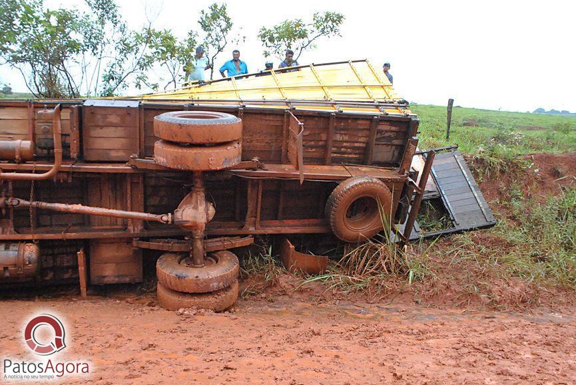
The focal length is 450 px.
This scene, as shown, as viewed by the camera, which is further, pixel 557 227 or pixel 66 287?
pixel 557 227

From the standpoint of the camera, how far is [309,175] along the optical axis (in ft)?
17.1

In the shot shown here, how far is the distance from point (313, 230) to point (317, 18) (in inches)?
280

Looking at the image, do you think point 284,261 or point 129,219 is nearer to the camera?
point 129,219

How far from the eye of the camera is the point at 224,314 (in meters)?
4.58

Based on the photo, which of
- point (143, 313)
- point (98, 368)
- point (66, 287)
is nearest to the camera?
point (98, 368)

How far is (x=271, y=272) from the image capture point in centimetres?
545

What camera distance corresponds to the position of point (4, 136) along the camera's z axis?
4.75m

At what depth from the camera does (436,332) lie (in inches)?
170

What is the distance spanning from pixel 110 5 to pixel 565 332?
30.1 feet

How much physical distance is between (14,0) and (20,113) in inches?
160

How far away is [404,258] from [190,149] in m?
3.05

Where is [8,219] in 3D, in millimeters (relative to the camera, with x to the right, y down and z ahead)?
(-2919, 279, 4756)

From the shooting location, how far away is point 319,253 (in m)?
6.07

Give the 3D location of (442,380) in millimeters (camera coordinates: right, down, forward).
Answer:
(1097, 1338, 3217)

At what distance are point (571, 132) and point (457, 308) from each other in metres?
11.7

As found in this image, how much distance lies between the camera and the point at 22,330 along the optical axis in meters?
3.69

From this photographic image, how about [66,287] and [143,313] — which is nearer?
[143,313]

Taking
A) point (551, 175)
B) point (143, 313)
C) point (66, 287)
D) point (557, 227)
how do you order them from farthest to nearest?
point (551, 175) > point (557, 227) > point (66, 287) > point (143, 313)

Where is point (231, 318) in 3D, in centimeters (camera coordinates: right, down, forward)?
(-56, 123, 445)

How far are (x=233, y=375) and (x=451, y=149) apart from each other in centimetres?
688

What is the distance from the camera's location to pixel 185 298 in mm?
4578

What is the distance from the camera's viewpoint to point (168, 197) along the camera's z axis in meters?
5.29
